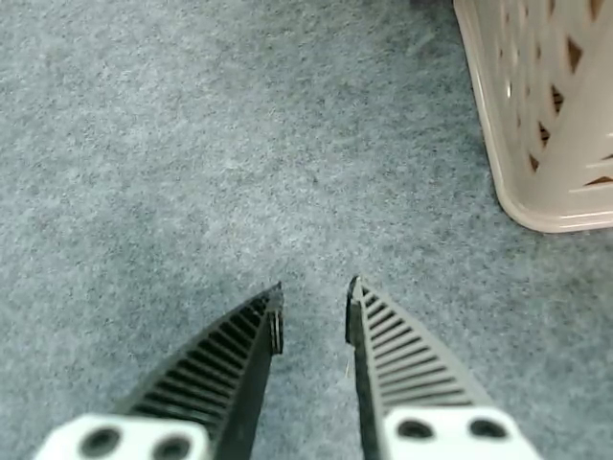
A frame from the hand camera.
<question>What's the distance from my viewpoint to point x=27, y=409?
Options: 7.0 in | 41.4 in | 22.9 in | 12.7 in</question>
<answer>7.0 in</answer>
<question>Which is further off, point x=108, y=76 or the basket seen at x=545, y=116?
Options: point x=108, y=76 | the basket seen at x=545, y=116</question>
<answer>point x=108, y=76</answer>
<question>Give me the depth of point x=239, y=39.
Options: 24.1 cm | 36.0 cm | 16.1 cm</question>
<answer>24.1 cm</answer>
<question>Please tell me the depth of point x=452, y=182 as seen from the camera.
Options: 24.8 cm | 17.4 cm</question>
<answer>17.4 cm</answer>
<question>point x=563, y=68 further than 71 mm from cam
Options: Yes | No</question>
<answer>Yes</answer>
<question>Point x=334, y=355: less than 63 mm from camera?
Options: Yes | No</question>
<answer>No</answer>
